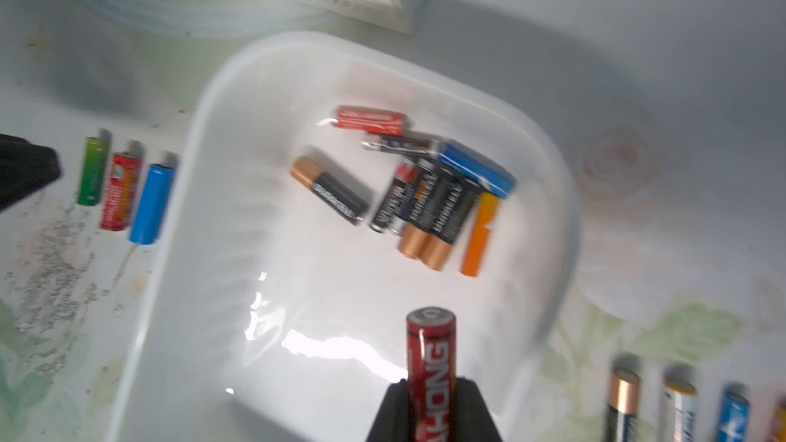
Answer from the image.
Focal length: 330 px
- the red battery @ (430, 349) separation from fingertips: 2.1 centimeters
